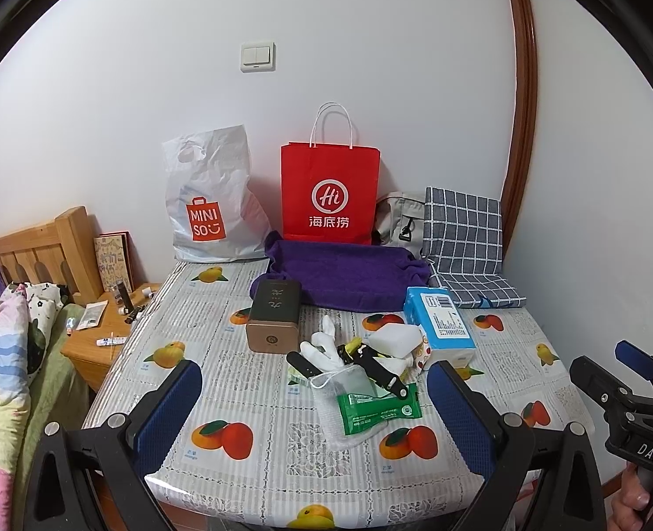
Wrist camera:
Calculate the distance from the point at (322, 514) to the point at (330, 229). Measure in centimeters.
59.1 cm
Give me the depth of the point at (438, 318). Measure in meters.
0.427 m
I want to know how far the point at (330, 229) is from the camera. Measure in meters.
0.669 m
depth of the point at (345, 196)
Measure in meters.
0.626 m
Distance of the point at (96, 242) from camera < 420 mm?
no
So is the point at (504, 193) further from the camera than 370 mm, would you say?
yes
